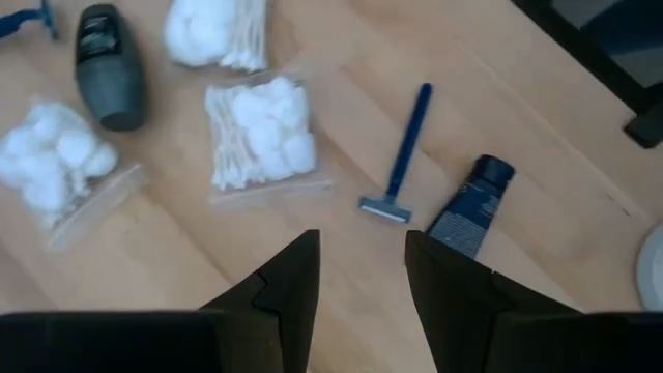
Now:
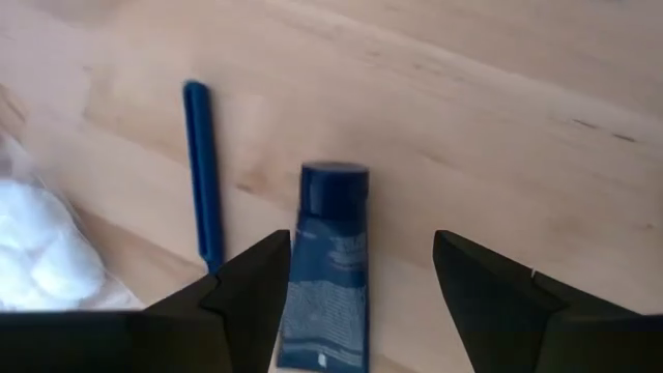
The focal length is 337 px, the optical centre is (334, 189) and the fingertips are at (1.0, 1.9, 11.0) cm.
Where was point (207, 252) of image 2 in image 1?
[396, 179]
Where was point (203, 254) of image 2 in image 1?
[393, 179]
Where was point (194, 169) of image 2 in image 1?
[408, 131]
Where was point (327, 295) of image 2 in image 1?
[463, 228]
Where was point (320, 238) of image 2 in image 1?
[484, 193]
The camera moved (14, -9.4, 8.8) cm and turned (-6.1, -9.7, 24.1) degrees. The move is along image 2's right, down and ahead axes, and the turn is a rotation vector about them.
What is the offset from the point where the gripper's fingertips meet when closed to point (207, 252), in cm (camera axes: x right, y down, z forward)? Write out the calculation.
Match in image 1: (396, 179)
Lens distortion: small
Without the rotation = (396, 179) rotated by (6.1, 9.7, -24.1) degrees = (439, 104)
Shift in x = 439 − 207 = 232 px
Pixels from centre = 439 − 334 = 105 px
Depth = (focal length × move right − pixels from centre × move ahead) ÷ shift = (337 × 14 − 105 × 8.8) ÷ 232 = (4718 − 924) ÷ 232 = 3794 ÷ 232 = 16.4 cm
Right of the camera = (x − centre x) × depth ÷ focal length = (207 − 334) × 16.4 ÷ 337 = -6.2 cm
Down from the camera = (y − centre y) × depth ÷ focal length = (252 − 189) × 16.4 ÷ 337 = 3.1 cm
Offset = (right, down, depth) − fingertips = (-6.2, 3.1, 16.4) − (1.0, 1.9, 11.0) = (-7.2, 1.2, 5.4) cm
Between the fingers? no
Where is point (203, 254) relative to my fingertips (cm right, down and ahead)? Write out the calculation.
Match in image 1: (393, 179)
Lens distortion: small
Without the rotation = (393, 179) rotated by (6.1, 9.7, -24.1) degrees = (436, 106)
Shift in x = 436 − 203 = 233 px
Pixels from centre = 436 − 334 = 102 px
Depth = (focal length × move right − pixels from centre × move ahead) ÷ shift = (337 × 14 − 102 × 8.8) ÷ 233 = (4718 − 897.6) ÷ 233 = 3820.4 ÷ 233 = 16.4 cm
Right of the camera = (x − centre x) × depth ÷ focal length = (203 − 334) × 16.4 ÷ 337 = -6.4 cm
Down from the camera = (y − centre y) × depth ÷ focal length = (254 − 189) × 16.4 ÷ 337 = 3.2 cm
Offset = (right, down, depth) − fingertips = (-6.4, 3.2, 16.4) − (1.0, 1.9, 11.0) = (-7.4, 1.3, 5.4) cm
Between the fingers? no
